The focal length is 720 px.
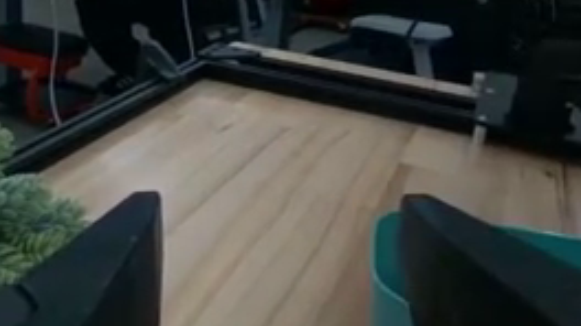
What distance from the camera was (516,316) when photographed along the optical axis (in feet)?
0.25

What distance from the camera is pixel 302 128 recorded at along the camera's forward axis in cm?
72.4

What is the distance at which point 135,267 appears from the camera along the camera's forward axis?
0.08 m

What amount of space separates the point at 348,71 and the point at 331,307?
49.5 centimetres

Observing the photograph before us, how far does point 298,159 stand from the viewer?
649 millimetres

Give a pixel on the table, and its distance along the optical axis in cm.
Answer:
(234,234), 50.2 cm

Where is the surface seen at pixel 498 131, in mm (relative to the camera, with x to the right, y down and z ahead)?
(209, -34, 751)

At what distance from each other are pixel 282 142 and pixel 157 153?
0.12 metres

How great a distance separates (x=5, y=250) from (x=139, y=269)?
0.584ft

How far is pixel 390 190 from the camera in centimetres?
61.4

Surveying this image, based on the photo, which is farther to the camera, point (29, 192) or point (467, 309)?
point (29, 192)

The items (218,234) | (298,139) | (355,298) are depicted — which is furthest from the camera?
(298,139)

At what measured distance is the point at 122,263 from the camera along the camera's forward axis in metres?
0.08

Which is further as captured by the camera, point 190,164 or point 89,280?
point 190,164

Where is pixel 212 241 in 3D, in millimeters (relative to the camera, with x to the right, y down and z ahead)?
(-55, 53, 491)

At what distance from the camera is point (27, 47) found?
2.84 metres

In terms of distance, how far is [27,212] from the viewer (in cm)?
25.4

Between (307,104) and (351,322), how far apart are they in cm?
39.4
